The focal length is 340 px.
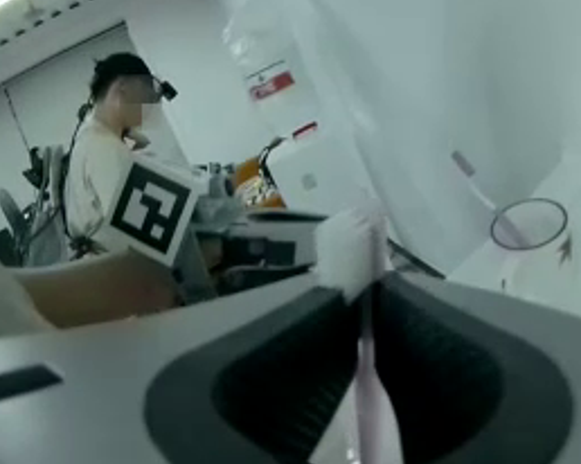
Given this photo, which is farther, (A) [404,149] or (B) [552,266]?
(A) [404,149]

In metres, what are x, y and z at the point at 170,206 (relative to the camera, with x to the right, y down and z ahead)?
(-0.087, -0.016, 0.253)

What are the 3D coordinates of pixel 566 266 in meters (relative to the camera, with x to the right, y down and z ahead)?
(0.255, 0.053, 0.275)

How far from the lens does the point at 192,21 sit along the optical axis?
3261 mm

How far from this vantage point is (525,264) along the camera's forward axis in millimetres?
277

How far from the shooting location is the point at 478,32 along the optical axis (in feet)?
1.566

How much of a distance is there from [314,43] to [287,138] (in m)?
0.406

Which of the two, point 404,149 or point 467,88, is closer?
point 467,88

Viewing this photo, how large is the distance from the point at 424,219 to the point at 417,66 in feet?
2.147

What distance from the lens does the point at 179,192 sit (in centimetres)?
25.1

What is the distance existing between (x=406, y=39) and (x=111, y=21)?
3.913m

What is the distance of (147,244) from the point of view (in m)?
0.259

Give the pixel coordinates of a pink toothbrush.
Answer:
(365, 399)

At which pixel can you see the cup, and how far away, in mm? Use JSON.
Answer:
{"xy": [532, 228], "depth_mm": 304}

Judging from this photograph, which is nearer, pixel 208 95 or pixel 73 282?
pixel 73 282

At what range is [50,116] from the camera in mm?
3618

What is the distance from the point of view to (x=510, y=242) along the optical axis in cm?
29.8

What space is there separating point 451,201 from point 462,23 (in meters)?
0.569

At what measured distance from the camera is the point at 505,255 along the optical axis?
290 mm
